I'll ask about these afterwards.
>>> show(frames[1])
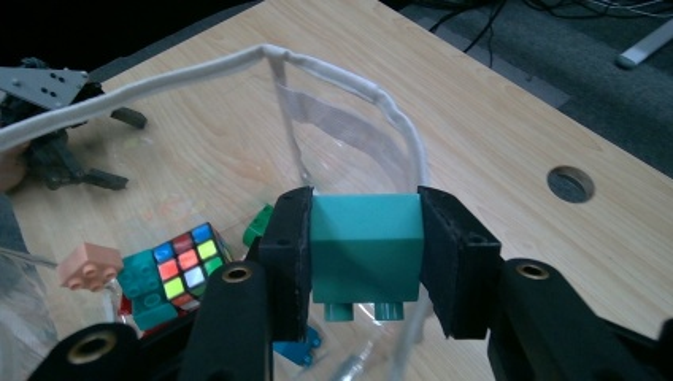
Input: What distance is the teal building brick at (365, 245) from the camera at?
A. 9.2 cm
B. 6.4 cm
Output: A
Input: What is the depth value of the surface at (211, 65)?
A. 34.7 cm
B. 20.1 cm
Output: B
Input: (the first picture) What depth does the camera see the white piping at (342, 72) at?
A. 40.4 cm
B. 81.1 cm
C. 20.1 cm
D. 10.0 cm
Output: C
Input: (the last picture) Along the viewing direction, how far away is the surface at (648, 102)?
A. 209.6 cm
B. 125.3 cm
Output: B
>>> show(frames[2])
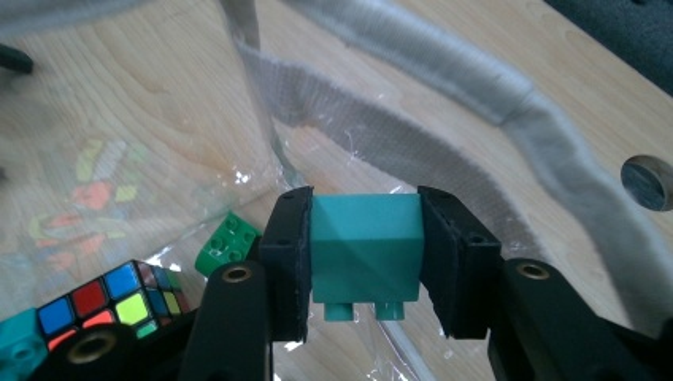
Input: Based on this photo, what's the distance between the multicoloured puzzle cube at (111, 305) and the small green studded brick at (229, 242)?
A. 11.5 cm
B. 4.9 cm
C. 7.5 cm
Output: C
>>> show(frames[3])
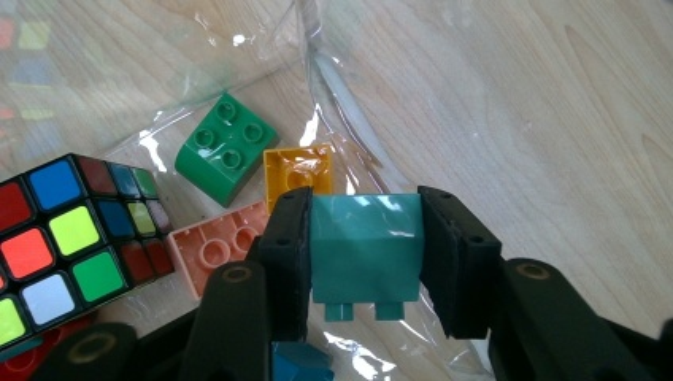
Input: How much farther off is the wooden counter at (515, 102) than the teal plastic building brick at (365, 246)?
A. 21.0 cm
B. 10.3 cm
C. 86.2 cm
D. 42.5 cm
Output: B
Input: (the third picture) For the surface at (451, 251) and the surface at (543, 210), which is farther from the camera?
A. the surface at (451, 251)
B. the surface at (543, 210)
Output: B
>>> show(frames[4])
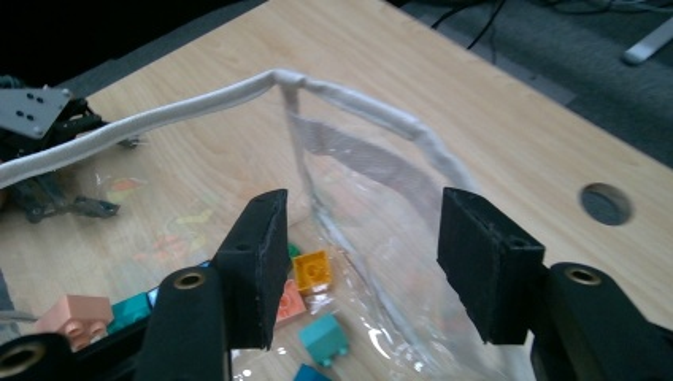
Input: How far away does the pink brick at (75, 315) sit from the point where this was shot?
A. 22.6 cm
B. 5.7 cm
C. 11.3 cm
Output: A
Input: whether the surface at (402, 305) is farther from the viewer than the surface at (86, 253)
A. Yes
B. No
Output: B
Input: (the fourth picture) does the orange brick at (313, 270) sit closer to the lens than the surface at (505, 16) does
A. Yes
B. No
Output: A
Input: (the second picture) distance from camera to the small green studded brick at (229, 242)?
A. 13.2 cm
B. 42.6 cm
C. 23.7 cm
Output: C
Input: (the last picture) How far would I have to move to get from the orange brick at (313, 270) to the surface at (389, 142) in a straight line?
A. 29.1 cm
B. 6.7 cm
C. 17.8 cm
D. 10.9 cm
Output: C
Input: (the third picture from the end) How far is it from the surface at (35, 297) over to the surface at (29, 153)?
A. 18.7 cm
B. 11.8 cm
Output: B
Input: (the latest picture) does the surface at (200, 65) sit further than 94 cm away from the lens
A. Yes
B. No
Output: B
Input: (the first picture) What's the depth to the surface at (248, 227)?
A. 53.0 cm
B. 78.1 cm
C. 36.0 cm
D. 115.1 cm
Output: C
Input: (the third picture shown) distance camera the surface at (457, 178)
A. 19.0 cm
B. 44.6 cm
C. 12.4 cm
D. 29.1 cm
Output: A
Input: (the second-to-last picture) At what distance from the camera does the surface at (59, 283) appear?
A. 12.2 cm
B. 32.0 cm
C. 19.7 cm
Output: A
